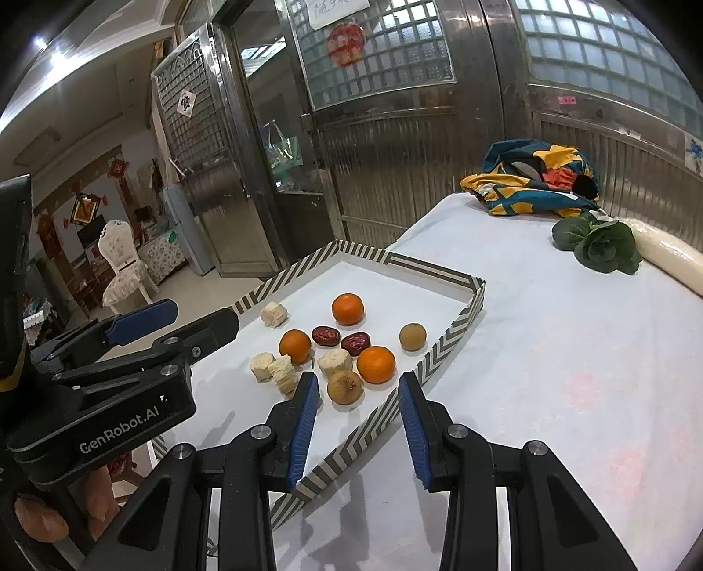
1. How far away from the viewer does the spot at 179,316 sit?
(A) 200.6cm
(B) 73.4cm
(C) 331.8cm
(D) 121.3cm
(A)
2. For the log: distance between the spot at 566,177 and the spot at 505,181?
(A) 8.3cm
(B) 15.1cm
(B)
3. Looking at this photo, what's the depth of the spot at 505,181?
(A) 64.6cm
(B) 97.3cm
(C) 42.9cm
(C)
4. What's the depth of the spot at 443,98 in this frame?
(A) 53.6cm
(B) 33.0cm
(A)
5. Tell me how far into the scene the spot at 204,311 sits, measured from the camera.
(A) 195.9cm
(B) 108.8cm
(A)
